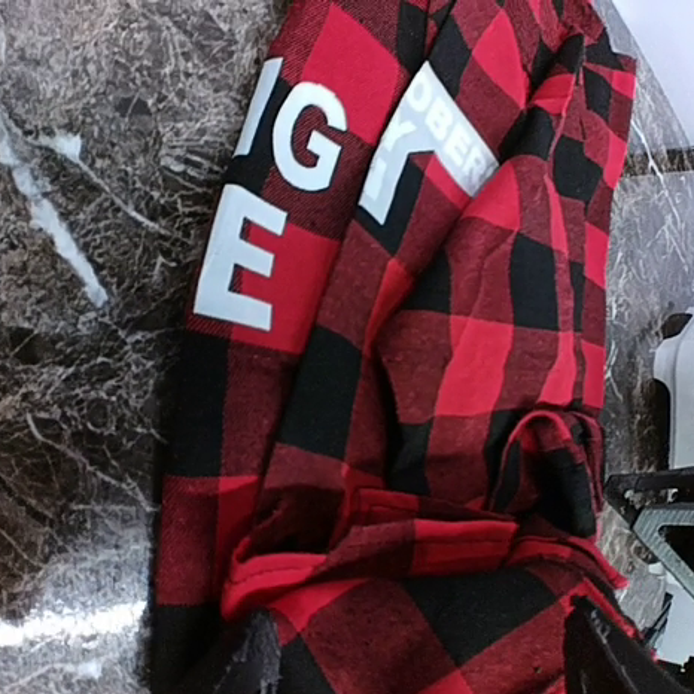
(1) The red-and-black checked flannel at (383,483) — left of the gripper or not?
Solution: yes
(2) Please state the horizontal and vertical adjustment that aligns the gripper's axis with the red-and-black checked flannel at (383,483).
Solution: left by 13 millimeters, down by 23 millimeters
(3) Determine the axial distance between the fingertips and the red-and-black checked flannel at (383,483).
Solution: about 79 millimeters
